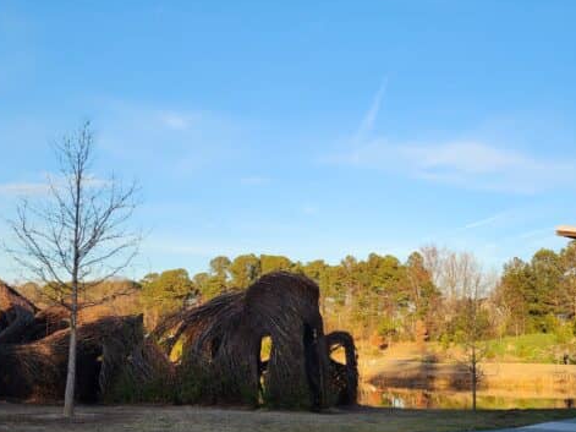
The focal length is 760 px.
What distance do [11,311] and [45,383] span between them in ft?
11.9

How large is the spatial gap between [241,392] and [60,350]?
521 cm

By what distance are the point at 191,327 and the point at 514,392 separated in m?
18.4

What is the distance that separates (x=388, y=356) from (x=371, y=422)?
1420 inches

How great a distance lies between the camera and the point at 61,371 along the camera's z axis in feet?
68.6

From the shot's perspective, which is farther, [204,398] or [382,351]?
[382,351]

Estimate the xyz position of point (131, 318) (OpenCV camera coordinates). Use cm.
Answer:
(-417, 285, 2136)

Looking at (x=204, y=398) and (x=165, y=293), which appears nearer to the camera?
(x=204, y=398)

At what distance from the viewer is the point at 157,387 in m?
19.9

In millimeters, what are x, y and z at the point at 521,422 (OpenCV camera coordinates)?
(4942, 4412, 15257)

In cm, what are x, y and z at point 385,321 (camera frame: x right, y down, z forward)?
(774, 840, 5915)

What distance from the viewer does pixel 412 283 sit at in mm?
60755

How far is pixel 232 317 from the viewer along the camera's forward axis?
64.5 ft

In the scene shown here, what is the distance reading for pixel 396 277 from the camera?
64.1 metres

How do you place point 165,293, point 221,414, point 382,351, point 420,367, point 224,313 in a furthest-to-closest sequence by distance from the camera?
point 165,293
point 382,351
point 420,367
point 224,313
point 221,414

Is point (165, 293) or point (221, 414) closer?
point (221, 414)

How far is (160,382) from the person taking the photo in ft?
65.4

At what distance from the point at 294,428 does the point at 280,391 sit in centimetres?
451

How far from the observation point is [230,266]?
252ft

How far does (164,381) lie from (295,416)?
4.74m

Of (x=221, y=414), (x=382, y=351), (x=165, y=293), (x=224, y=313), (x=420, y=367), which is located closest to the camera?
(x=221, y=414)

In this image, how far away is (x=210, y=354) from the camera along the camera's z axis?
1969 centimetres

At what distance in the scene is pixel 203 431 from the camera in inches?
529
